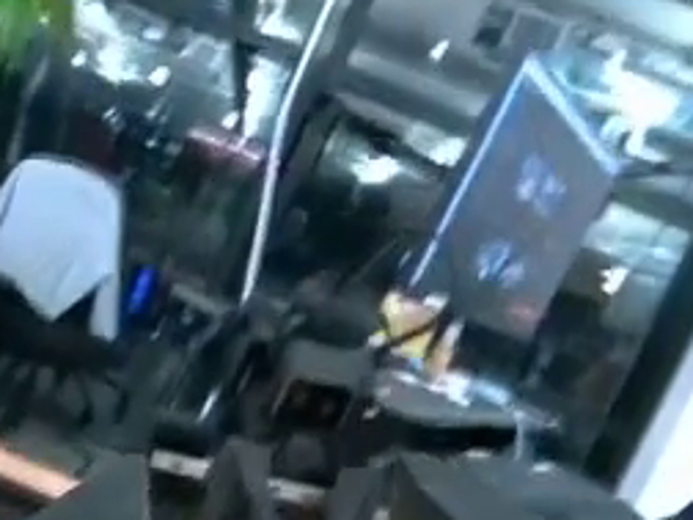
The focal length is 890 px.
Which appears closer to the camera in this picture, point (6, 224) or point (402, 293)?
point (402, 293)

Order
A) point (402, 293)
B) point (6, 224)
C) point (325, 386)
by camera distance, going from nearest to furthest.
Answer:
point (325, 386) < point (402, 293) < point (6, 224)

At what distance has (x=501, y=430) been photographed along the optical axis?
57.43 inches

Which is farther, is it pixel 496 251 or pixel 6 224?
pixel 6 224

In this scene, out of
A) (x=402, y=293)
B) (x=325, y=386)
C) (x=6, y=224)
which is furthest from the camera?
(x=6, y=224)

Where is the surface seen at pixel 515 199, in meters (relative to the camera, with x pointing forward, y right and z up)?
(1.420, 0.243, 0.087)

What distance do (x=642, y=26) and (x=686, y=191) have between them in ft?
2.065

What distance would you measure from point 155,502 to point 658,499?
10.438ft

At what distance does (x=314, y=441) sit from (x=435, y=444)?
2.612 feet

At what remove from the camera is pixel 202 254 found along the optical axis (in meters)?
3.524

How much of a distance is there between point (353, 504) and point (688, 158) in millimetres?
3357

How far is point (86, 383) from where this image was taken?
10.634 ft

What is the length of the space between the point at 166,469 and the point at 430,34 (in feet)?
10.492

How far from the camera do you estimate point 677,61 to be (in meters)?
3.609

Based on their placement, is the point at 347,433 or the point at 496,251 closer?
the point at 347,433

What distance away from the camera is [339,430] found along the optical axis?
562 mm

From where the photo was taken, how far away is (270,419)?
56.9cm

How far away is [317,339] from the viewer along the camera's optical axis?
0.592 metres

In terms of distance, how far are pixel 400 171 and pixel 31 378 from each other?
158.9cm

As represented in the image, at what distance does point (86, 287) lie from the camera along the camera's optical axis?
2977 mm

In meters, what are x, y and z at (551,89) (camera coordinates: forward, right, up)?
(1.355, 0.278, 0.237)

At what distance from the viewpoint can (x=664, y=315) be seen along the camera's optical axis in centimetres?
363.0

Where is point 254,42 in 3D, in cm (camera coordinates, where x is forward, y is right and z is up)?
(348.3, -36.8, 82.8)
